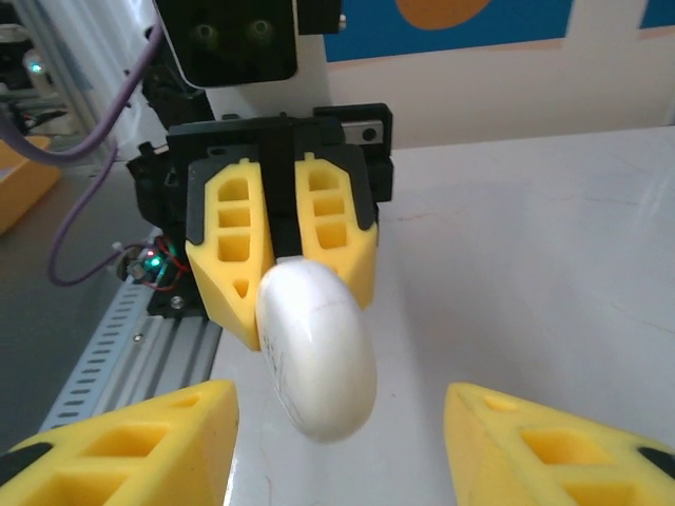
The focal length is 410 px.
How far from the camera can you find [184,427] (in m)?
0.068

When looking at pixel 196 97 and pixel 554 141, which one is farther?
pixel 554 141

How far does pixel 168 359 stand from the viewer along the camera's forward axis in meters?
0.387

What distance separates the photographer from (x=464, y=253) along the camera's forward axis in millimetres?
460

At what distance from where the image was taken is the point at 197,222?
5.46 inches

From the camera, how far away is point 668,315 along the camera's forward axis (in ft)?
1.201

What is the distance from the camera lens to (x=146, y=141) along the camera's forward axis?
1.263ft

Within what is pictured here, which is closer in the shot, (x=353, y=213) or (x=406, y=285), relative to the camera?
(x=353, y=213)

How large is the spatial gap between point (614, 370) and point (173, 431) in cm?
37.1

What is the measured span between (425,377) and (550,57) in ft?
1.920

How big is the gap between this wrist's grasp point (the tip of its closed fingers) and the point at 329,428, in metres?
0.007

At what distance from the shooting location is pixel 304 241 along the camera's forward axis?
0.445 feet

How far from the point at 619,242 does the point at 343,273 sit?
17.50 inches

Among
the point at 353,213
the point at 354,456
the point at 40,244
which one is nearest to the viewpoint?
the point at 353,213

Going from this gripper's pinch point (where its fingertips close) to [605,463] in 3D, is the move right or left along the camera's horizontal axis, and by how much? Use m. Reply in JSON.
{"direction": "right", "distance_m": 0.038}

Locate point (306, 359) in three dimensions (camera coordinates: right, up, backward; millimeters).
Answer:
(-6, -24, -92)

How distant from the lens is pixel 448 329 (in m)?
0.380

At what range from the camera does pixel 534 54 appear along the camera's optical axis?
65.2cm

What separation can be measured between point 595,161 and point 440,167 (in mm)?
217

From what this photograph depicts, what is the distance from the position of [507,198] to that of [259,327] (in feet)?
1.613

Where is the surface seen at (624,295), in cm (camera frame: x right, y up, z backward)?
(27.7, -4.2, -38.9)

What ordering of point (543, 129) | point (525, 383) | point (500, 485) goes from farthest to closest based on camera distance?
point (543, 129), point (525, 383), point (500, 485)

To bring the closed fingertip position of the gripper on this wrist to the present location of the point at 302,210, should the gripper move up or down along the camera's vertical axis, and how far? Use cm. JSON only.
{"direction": "up", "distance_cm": 4.8}

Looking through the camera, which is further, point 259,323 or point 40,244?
point 40,244

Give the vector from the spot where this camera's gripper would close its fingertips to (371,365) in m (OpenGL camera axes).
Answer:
(0.007, 0.008, -0.003)

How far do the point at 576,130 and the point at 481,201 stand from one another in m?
0.348

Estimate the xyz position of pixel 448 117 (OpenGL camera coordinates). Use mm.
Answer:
(199, 232, -714)
